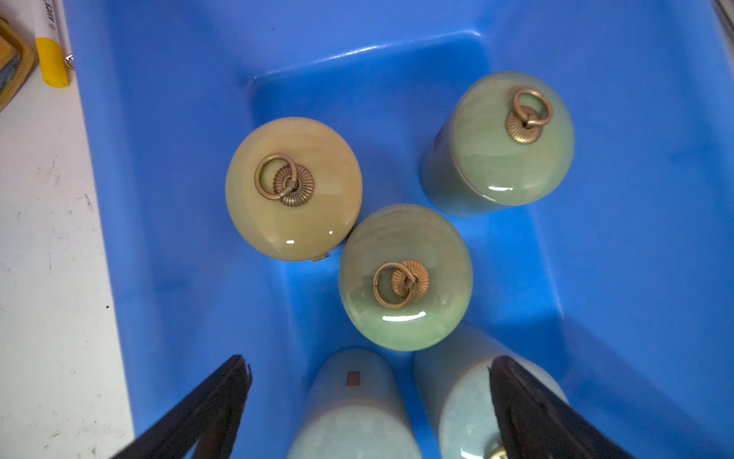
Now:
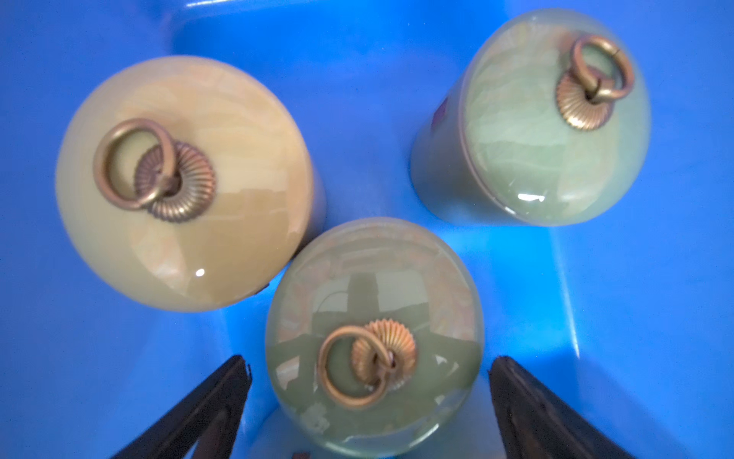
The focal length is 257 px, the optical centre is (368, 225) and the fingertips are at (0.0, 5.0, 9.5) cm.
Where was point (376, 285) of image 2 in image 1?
[404, 241]
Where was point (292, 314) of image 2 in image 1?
[355, 258]
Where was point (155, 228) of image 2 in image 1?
[283, 210]
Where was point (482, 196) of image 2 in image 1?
[468, 189]
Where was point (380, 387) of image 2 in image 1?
[409, 297]
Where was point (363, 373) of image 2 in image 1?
[398, 291]
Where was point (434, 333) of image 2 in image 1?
[440, 270]
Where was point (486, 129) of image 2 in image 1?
[465, 147]
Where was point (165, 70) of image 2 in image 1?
[287, 125]
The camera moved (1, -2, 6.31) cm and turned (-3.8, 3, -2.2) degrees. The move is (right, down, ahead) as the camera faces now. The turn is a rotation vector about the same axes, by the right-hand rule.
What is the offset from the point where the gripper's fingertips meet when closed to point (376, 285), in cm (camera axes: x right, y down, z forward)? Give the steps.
Same point in image 1: (404, 241)
Lens distortion: small
Without the rotation = (404, 241) rotated by (3.8, -3, 2.2) degrees = (390, 225)
Disparity in y = 225 − 285 = -60 px
Pixels from centre = 225 − 225 = 0 px
Depth = (focal length × move down − pixels from centre × move ahead) ÷ disparity = (257 × (-2) − 0 × 6.31) ÷ (-60) = (-514 − 0) ÷ (-60) = -514 ÷ (-60) = 8.6 cm
Right of the camera = (x − centre x) × depth ÷ focal length = (376 − 368) × 8.6 ÷ 257 = 0.3 cm
Down from the camera = (y − centre y) × depth ÷ focal length = (285 − 225) × 8.6 ÷ 257 = 2.0 cm
From the fingertips = (right, down, depth) − fingertips = (0.3, 2.0, 8.6) − (0.0, 5.0, 9.5) = (0.3, -3.0, -0.9) cm
Between the fingers? no
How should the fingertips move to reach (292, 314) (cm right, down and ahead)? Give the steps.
Same point in image 1: (355, 258)
Lens distortion: small
Without the rotation = (355, 258) rotated by (3.8, -3, 2.2) degrees = (341, 240)
Disparity in y = 240 − 314 = -74 px
Pixels from centre = 240 − 225 = 15 px
Depth = (focal length × move down − pixels from centre × move ahead) ÷ disparity = (257 × (-2) − 15 × 6.31) ÷ (-74) = (-514 − 94.65) ÷ (-74) = -608.65 ÷ (-74) = 8.2 cm
Right of the camera ≈ -2.4 cm
Down from the camera ≈ 2.7 cm
From the fingertips = (right, down, depth) − fingertips = (-2.4, 2.7, 8.2) − (0.0, 5.0, 9.5) = (-2.4, -2.3, -1.3) cm
Between the fingers? no
